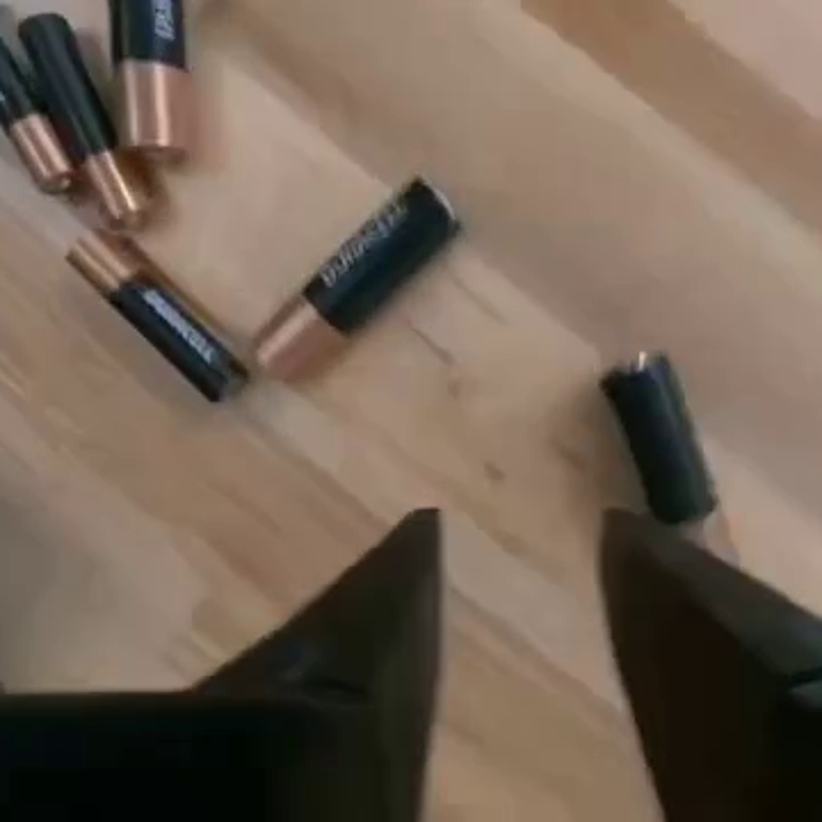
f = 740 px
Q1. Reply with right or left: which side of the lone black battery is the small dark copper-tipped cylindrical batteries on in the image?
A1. left

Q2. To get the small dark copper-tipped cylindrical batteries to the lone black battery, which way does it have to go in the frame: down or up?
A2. down

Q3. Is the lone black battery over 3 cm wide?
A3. no

